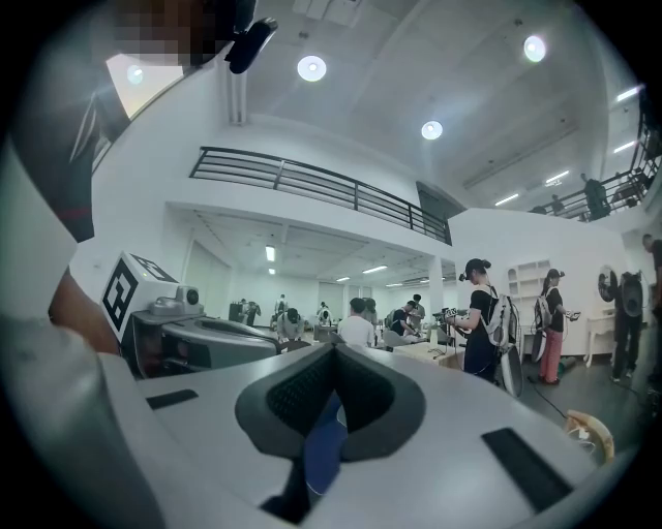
please estimate depth for the point at <252, 158>
A. 19.2 feet
B. 9.0 feet
Answer:
B
How far does the point at <439, 159> lie from the point of view of this shot?
A. 14.9 feet
B. 23.7 feet
C. 37.5 feet
Answer:
A
I'd like to know the distance between the point at <439, 145> and the point at <252, 158>.
A. 19.2 feet
B. 13.3 feet
Answer:
A
From where the camera sits, does the point at <323, 242> lie nearer than the point at <452, 177>?
A. Yes
B. No
Answer:
A
From where this photo was taken, how far away is the point at <433, 167>?
A. 15.7 feet
B. 28.1 feet
C. 50.3 feet
D. 90.0 feet
Answer:
A
How far away from the viewer does the point at <439, 145> sit?
A. 21.8 feet
B. 13.1 feet
C. 7.8 feet
D. 36.4 feet
Answer:
B
The point at <308, 306> is how far from the camera?
A. 262.1 feet
B. 25.0 feet
C. 54.7 feet
D. 119.7 feet
Answer:
B
How far is the point at <439, 159> located from the point at <323, 242>?
A. 18.0 feet
B. 8.9 feet
C. 36.3 feet
D. 4.4 feet
Answer:
A
